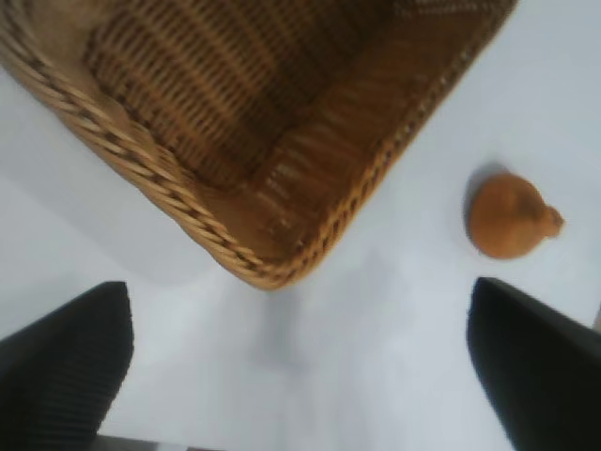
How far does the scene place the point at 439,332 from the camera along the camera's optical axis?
481mm

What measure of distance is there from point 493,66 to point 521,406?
1.337 feet

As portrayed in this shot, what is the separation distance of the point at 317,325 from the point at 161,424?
0.14 metres

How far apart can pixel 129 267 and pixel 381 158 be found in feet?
0.56

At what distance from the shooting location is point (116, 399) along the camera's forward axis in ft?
1.06

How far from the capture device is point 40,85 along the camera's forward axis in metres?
0.18

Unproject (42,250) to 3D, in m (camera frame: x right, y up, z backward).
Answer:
(-0.152, -0.022, -0.281)

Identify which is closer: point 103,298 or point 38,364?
point 38,364

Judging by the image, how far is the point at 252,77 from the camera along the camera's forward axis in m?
0.31

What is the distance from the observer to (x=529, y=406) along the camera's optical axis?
9.8 centimetres

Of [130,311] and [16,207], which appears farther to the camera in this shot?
[16,207]

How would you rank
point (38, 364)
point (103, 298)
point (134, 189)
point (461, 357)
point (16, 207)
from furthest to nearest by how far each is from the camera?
point (461, 357) → point (134, 189) → point (16, 207) → point (103, 298) → point (38, 364)

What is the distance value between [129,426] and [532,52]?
1.551 ft

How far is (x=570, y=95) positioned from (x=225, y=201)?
0.41 m

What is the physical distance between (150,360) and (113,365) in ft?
0.77

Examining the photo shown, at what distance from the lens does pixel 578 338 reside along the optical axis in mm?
88

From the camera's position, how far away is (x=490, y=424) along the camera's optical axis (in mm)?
558

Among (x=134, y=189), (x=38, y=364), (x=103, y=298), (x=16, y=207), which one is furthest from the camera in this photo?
(x=134, y=189)

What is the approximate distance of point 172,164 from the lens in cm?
27.7

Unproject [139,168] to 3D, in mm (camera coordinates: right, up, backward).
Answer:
(-70, 19, -205)

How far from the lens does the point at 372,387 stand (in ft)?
1.47

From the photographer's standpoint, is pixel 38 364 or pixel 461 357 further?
pixel 461 357

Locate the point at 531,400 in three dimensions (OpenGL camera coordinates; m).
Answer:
(0.045, -0.037, -0.097)
